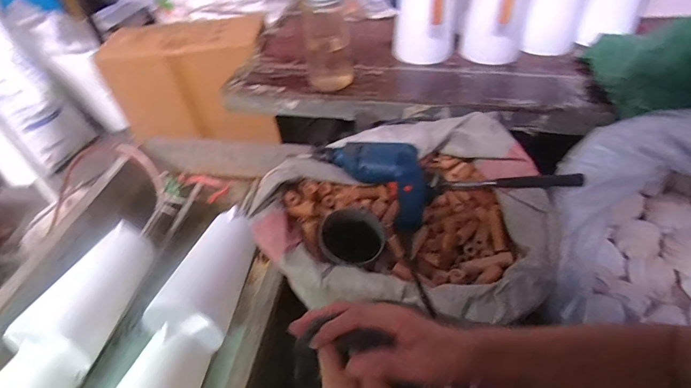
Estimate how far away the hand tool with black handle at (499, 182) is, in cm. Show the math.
Edge pixels: (432, 184), (585, 180)
Real span: about 27.1 cm
Apparent span = sqrt((585 - 432)^2 + (184 - 180)^2) = 153 px
Focal length: about 400 px
Depth = focal length * real span / apparent span = 400 * 27.1 / 153 = 70.8 cm
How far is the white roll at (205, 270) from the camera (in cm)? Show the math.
Edge pixels: (240, 214), (150, 333)
Real span: about 25.7 cm
Apparent span = sqrt((240 - 150)^2 + (333 - 214)^2) = 149 px
Depth = focal length * real span / apparent span = 400 * 25.7 / 149 = 69.0 cm
